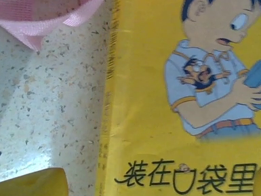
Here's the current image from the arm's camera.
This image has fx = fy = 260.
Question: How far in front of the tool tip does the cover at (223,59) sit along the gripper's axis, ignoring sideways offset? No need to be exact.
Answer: 73 millimeters

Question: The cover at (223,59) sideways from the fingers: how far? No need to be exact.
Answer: right by 36 millimeters

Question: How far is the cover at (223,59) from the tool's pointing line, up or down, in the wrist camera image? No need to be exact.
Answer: up by 18 millimeters

